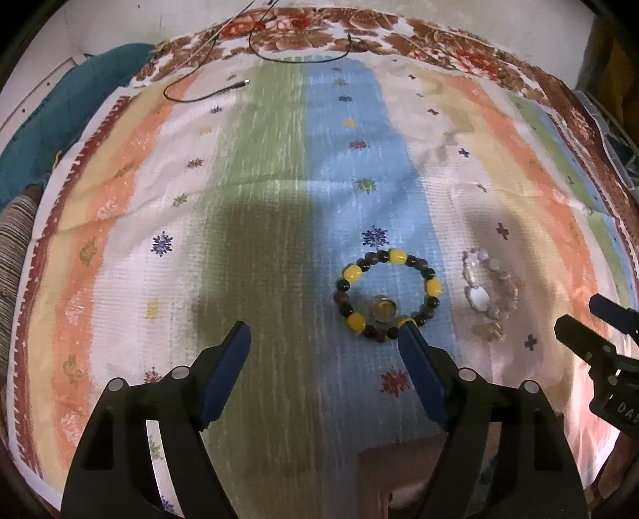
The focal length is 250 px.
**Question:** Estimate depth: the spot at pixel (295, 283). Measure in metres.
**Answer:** 0.182 m

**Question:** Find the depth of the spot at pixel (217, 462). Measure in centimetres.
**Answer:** 11.7 cm

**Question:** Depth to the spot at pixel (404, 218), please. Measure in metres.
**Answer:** 0.208 m

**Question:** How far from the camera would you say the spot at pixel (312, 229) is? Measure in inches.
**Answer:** 7.9 in

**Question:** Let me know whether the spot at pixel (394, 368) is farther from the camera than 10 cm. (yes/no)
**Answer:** yes

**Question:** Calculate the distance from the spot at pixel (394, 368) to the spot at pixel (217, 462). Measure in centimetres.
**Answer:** 14.7 cm

